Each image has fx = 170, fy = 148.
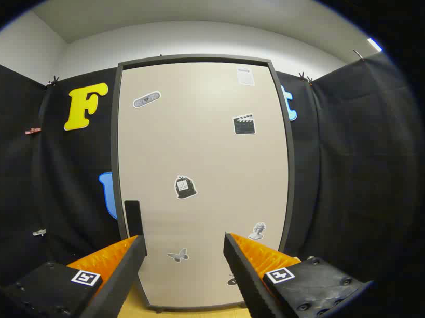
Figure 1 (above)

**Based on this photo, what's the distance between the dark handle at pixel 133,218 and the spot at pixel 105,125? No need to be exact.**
roughly 66 cm

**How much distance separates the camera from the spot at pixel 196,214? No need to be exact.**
roughly 31 cm

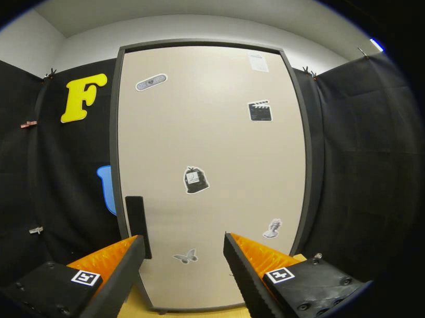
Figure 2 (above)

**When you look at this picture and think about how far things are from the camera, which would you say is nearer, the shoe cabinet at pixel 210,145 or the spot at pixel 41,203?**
the shoe cabinet at pixel 210,145

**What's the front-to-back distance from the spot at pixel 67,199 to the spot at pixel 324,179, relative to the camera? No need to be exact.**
roughly 36 cm

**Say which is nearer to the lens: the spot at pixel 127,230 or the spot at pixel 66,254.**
the spot at pixel 127,230

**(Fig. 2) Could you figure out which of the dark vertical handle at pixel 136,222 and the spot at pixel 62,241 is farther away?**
the spot at pixel 62,241

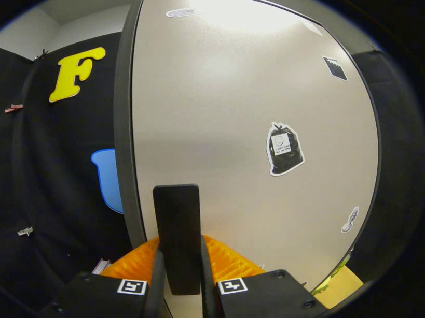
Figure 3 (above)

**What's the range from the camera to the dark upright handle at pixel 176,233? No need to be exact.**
roughly 11 cm

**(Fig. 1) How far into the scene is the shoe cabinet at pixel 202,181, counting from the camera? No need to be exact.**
roughly 31 cm

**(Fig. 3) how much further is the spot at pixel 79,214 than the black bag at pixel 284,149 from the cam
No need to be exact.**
roughly 32 cm

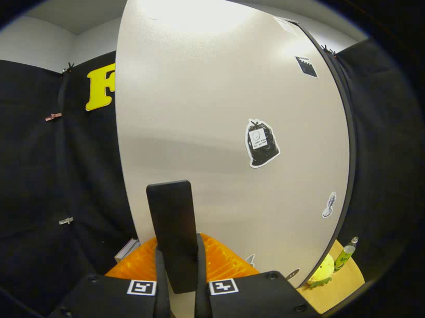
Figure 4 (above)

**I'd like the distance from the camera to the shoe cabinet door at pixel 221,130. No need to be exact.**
roughly 17 cm

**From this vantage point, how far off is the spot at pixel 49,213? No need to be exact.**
roughly 50 cm

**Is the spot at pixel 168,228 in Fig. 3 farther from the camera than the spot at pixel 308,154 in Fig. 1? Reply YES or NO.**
NO

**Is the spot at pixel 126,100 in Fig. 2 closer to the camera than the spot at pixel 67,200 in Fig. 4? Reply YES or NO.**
YES

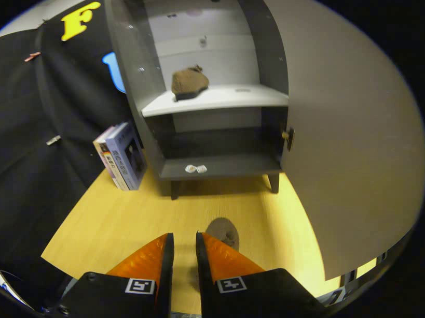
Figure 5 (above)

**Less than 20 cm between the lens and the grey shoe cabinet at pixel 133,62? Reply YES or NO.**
NO

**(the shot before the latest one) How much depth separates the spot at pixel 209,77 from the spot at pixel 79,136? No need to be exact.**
roughly 50 cm

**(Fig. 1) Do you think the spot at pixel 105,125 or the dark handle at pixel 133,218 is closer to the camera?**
the dark handle at pixel 133,218

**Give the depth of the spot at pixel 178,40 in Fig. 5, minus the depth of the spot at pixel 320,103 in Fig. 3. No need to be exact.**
30 cm

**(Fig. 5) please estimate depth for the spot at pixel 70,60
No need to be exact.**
roughly 46 cm

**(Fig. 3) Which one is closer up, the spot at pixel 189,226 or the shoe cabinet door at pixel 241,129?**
the spot at pixel 189,226

